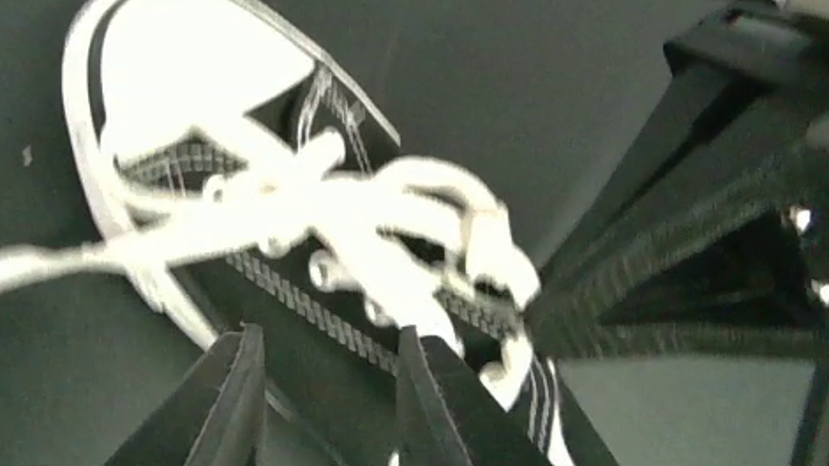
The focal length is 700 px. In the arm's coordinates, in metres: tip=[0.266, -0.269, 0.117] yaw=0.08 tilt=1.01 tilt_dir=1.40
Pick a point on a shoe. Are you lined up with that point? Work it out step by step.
Shoe: at (194, 64)
Spot straight below the gripper: (188, 442)
Error right in the picture ≈ -0.016 m
Error up in the picture ≈ 0.093 m
Picture right, in the arm's axes = (cos(yaw), sin(yaw)) = (cos(0.08), sin(0.08)) = (0.997, 0.080)
Picture up, in the arm's axes = (-sin(yaw), cos(yaw)) = (-0.080, 0.997)
Move = error right · picture right + error up · picture up = -0.016 · (0.997, 0.080) + 0.093 · (-0.080, 0.997) = (-0.023, 0.091) m
New position = tip + move = (0.266, -0.269) + (-0.023, 0.091) = (0.243, -0.178) m
Length of the move = √((-0.023)² + 0.091²) = 0.094 m
Lined up (within 0.02 m)? 0.094 ≥ 0.02, so no
